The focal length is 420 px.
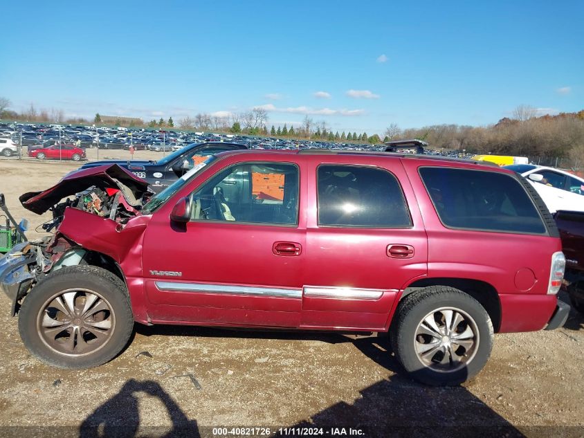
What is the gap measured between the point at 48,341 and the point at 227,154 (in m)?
2.16

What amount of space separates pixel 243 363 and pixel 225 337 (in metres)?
0.55

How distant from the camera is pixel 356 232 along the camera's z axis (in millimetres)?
3418

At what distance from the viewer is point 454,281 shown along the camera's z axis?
142 inches

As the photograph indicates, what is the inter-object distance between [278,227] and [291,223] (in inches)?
4.5

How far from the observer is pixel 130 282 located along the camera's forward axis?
3.45 m

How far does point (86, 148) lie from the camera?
3930 cm

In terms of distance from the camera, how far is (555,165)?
133 ft

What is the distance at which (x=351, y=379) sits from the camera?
3.59 m

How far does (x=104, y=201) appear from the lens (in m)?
4.57

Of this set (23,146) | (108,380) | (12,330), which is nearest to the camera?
(108,380)

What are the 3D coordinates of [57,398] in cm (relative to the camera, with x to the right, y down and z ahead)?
(-173, 133, 312)

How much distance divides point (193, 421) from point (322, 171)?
213 centimetres

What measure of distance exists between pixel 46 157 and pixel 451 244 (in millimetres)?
30059

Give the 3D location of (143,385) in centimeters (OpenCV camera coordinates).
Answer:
(-117, 131, 334)

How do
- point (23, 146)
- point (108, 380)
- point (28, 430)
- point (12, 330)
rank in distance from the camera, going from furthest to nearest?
point (23, 146)
point (12, 330)
point (108, 380)
point (28, 430)

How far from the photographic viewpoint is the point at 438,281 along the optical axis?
3.60 m

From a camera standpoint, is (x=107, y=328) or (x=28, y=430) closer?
(x=28, y=430)

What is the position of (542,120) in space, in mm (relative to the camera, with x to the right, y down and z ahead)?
(35326, -13938, 59651)

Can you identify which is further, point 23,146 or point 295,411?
point 23,146

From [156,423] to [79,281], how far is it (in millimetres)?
1316

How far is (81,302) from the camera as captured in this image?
359 centimetres
